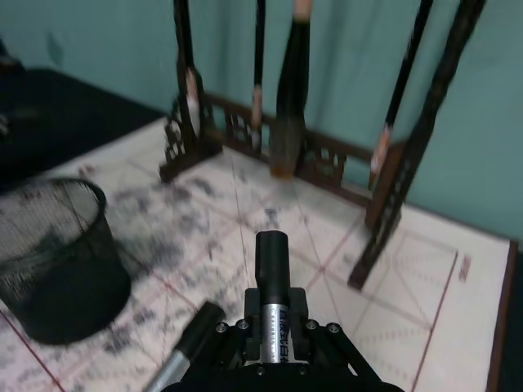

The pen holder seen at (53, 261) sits 188 mm from the camera.
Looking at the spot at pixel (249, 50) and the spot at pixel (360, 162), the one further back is the spot at pixel (249, 50).
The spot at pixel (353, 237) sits 328 mm from the camera.
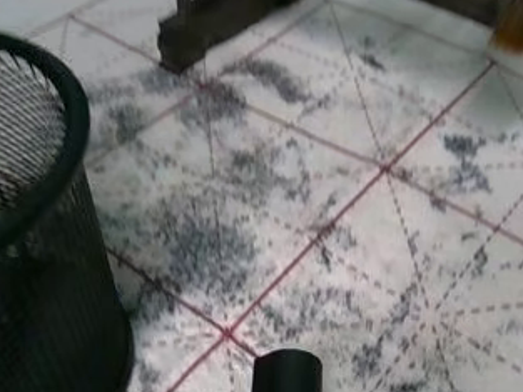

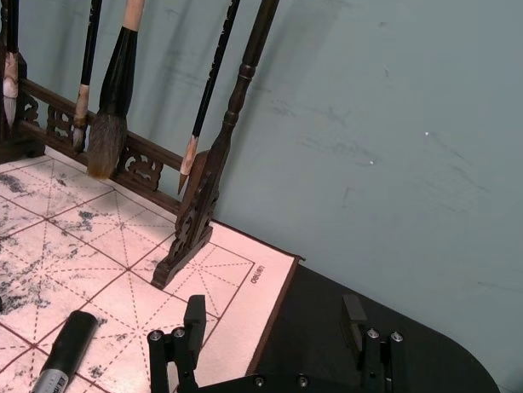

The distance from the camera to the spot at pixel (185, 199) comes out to 315 mm.
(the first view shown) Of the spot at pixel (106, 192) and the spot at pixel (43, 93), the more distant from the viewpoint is the spot at pixel (43, 93).
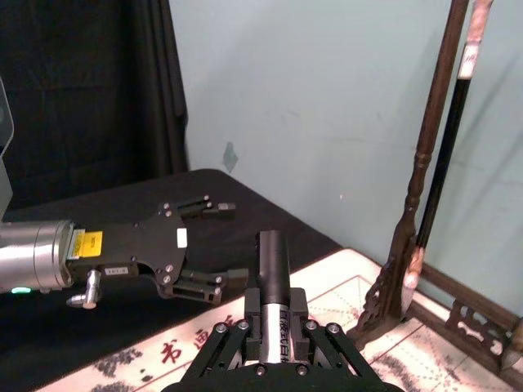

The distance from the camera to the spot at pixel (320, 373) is 109 mm.
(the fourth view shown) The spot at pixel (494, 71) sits 289 mm from the camera.
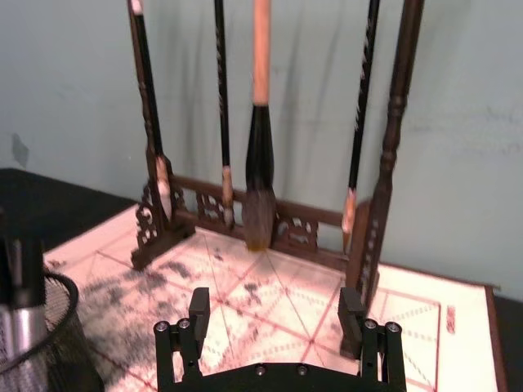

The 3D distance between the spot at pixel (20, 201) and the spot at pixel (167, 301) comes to 404 mm.
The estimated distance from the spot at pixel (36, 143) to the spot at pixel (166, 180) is 460 mm.
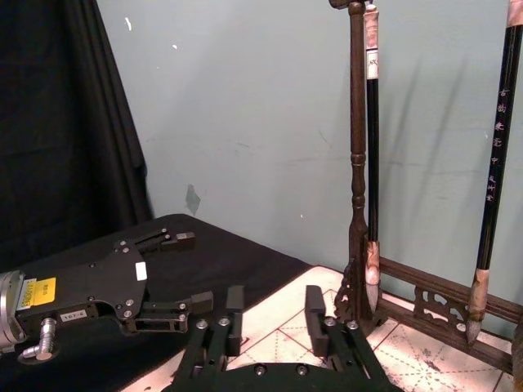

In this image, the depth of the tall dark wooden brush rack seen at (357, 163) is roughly 280 mm.
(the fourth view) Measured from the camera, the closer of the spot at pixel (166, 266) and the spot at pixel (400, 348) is the spot at pixel (166, 266).
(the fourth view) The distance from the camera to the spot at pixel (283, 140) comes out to 562 mm.
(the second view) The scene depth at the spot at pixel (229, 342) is 213 mm.
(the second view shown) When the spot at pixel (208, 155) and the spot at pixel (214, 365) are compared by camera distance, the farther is the spot at pixel (208, 155).
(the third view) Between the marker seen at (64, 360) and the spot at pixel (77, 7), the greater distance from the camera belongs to the spot at pixel (77, 7).
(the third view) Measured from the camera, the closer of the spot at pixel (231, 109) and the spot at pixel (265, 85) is the spot at pixel (231, 109).
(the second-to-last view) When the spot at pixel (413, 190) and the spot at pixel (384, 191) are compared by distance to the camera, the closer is the spot at pixel (384, 191).
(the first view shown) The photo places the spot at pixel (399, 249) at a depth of 317 mm.
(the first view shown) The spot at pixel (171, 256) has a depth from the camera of 302 mm.
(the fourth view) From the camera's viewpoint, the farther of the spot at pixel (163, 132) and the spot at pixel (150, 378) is the spot at pixel (163, 132).
